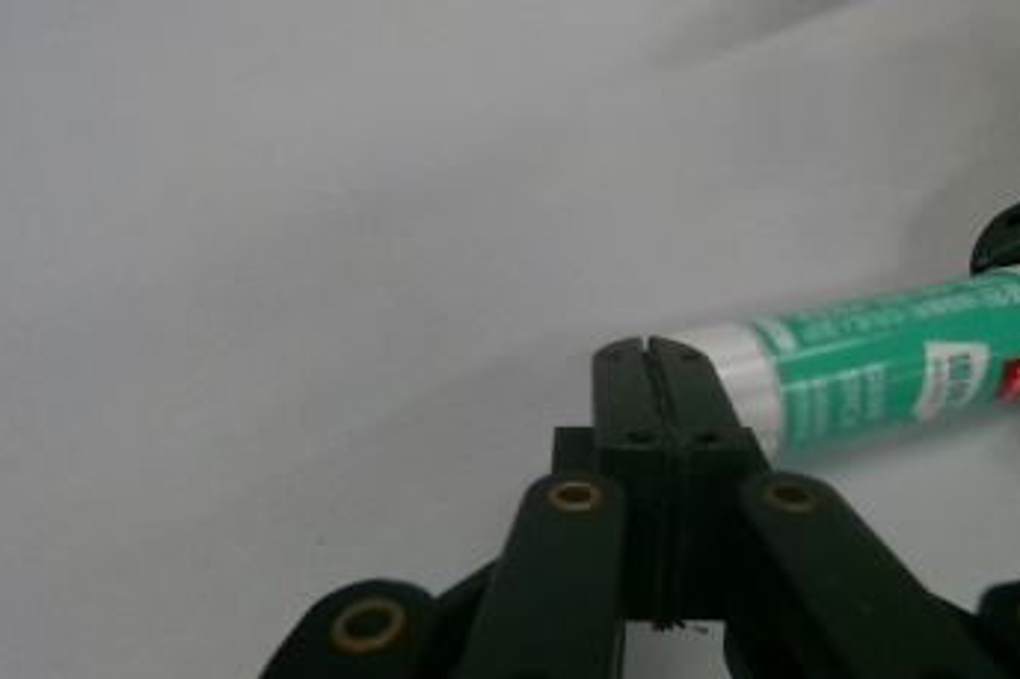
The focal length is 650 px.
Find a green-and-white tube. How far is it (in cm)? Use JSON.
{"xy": [837, 372], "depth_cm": 9.2}
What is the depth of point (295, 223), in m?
0.139
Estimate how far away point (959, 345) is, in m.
0.111
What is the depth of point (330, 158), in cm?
14.8
